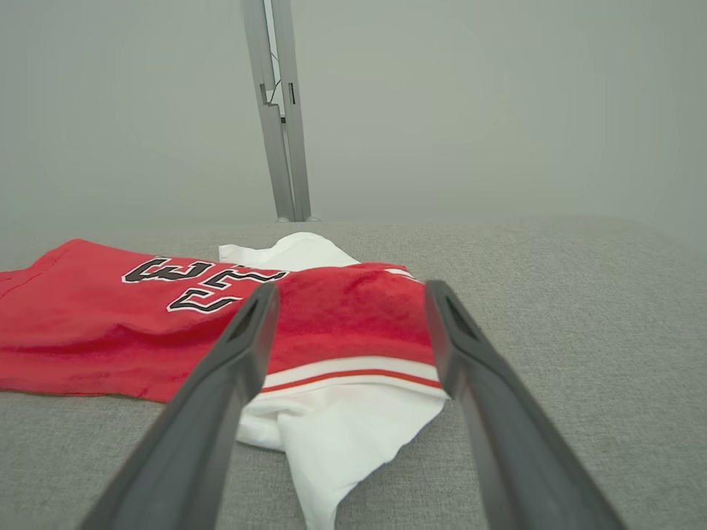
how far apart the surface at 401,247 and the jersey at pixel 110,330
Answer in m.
0.276
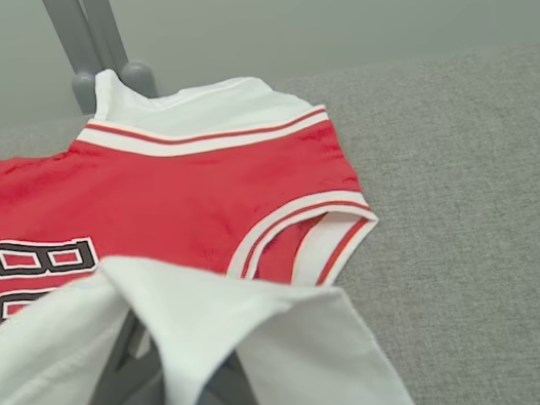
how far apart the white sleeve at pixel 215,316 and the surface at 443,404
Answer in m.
0.151
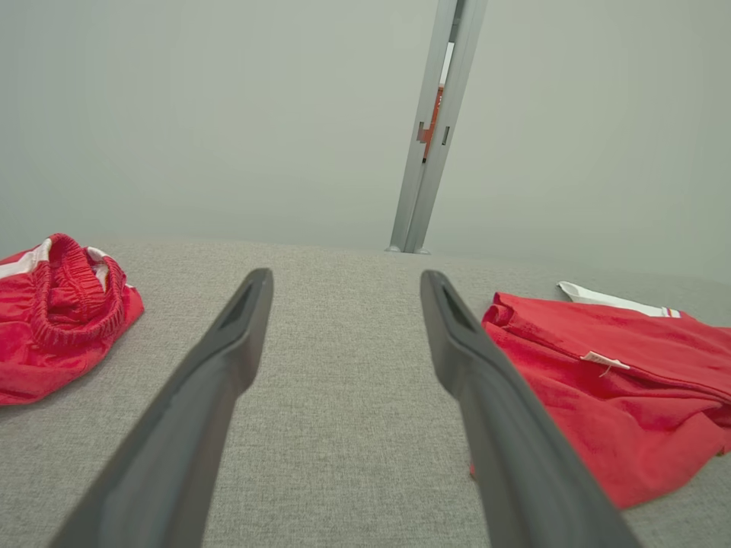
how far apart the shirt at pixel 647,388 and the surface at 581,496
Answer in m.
0.304
